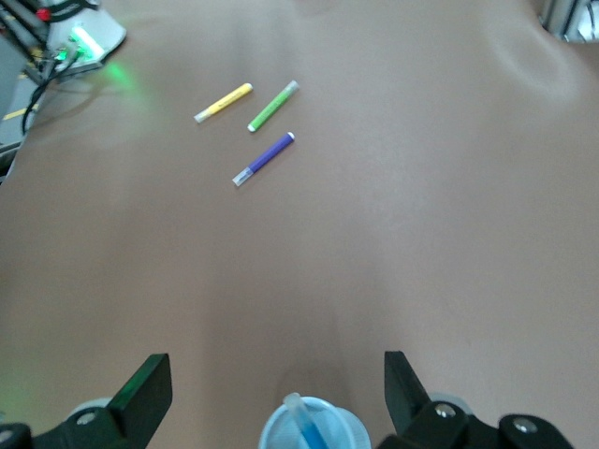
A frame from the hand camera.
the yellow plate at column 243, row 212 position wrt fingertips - Yellow plate not found.
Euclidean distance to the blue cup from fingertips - 22 centimeters.
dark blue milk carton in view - 0.
